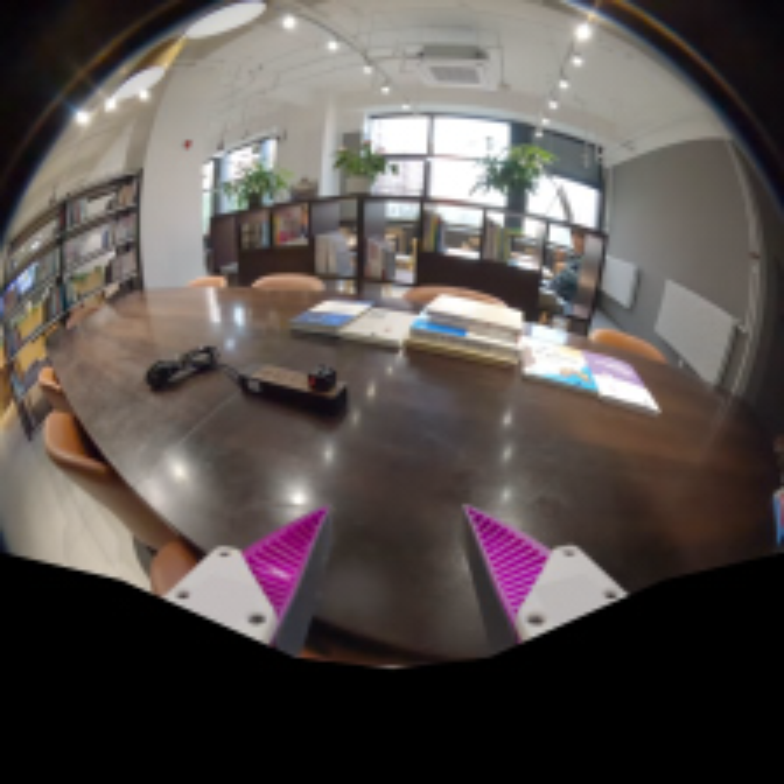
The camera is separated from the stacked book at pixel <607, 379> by 24.9 inches.
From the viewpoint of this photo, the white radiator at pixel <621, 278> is 147.3 inches away.
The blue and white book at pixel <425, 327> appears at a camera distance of 28.3 inches.
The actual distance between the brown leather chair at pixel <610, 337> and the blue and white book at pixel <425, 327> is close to 31.9 inches.
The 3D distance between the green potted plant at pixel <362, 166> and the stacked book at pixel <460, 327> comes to 73.2 inches.
